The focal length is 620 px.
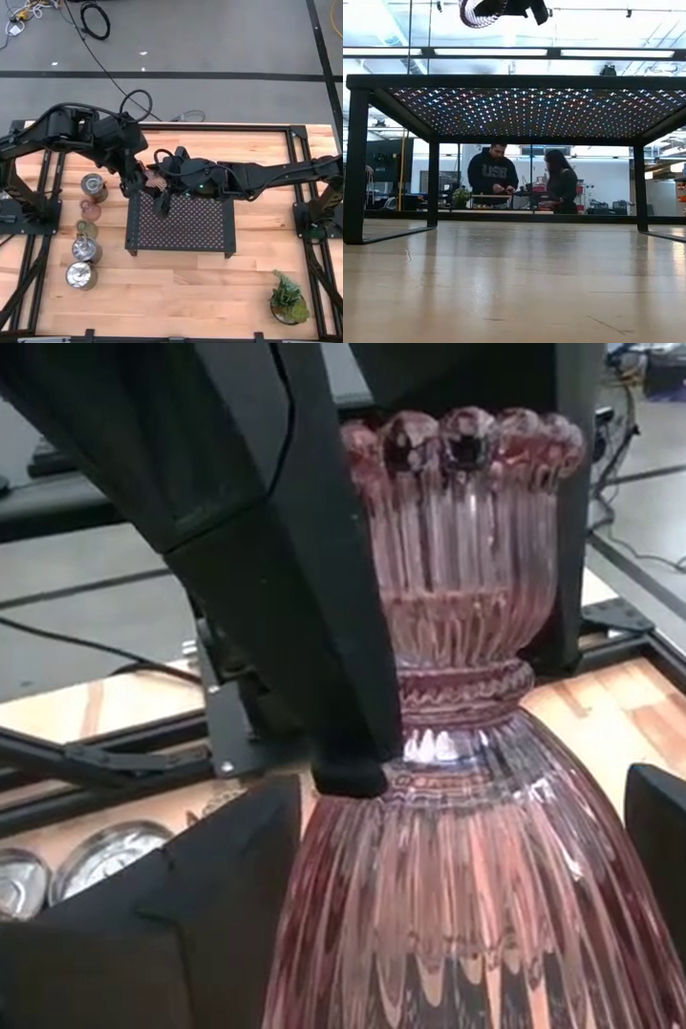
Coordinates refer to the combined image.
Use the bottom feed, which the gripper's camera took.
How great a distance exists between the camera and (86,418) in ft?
0.246

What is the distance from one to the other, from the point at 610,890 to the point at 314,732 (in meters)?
0.042

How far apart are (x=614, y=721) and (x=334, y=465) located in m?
0.530

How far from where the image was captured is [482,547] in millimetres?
81

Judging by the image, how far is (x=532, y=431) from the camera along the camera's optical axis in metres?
0.081

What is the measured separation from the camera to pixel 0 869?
0.393m

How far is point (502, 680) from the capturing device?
79 millimetres

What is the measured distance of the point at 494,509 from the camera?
8.0 centimetres

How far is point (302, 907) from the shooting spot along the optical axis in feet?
0.252

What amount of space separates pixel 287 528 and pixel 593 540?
270.6 centimetres

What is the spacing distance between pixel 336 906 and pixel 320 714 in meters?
0.024

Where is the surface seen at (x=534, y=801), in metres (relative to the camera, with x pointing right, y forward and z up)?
(0.023, 0.071, -0.014)

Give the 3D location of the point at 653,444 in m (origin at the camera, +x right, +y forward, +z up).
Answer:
(1.645, 3.133, 1.282)

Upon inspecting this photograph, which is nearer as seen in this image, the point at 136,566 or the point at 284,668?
the point at 284,668

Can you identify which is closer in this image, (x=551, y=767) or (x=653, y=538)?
(x=551, y=767)

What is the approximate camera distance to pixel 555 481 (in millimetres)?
85

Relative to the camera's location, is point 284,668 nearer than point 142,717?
Yes
